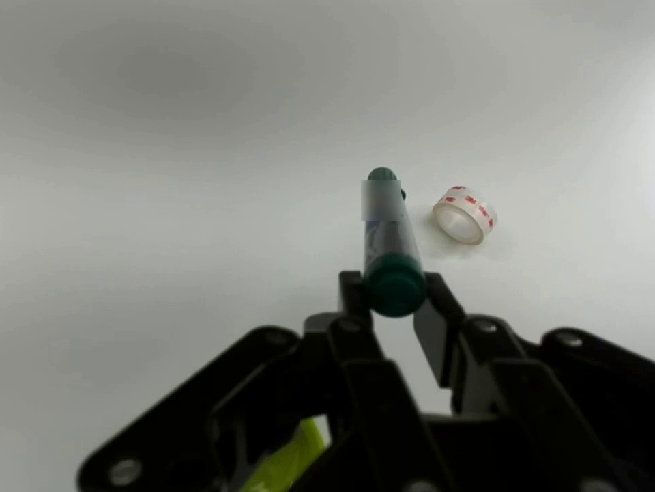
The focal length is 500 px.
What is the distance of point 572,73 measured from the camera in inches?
18.45

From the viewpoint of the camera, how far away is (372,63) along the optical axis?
1.444 ft

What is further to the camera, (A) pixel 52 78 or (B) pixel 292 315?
(A) pixel 52 78

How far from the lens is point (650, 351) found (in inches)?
15.38

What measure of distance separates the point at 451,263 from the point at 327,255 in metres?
0.10

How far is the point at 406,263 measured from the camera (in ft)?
0.51

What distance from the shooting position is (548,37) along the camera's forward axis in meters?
0.48

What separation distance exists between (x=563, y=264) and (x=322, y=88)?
24.1cm

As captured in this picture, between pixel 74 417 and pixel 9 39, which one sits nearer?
pixel 74 417

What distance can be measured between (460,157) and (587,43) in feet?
0.61

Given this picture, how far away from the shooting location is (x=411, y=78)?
441mm

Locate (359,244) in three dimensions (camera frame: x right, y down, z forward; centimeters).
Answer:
(2.4, -0.1, 38.3)

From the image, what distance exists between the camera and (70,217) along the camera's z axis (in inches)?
14.01

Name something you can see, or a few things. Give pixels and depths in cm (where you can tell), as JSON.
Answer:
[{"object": "marker", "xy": [391, 235], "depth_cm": 17.6}, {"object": "mug", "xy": [288, 459]}]

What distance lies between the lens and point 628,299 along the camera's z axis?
1.318 feet

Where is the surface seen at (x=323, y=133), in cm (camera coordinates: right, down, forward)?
(-0.4, -9.2, 41.0)

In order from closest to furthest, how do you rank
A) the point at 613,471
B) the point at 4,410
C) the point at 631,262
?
the point at 613,471, the point at 4,410, the point at 631,262

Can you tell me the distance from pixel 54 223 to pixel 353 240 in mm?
219
